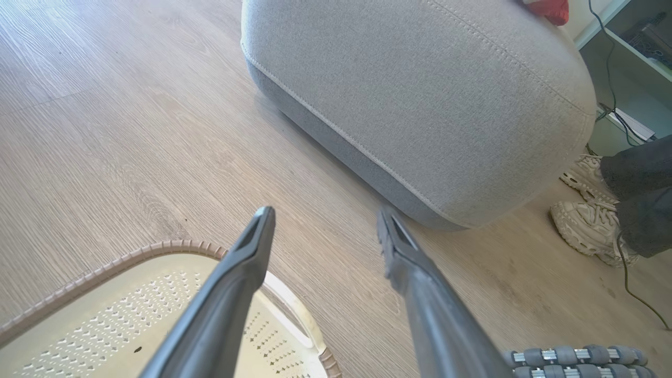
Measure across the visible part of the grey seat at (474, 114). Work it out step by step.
Real span ~ 47.5 cm
Edges: (286, 114), (595, 114)
Span in pixels = 595 - 286 = 309 px
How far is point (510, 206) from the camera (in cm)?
38.2
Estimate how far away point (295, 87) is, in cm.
45.4
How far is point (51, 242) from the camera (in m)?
0.313
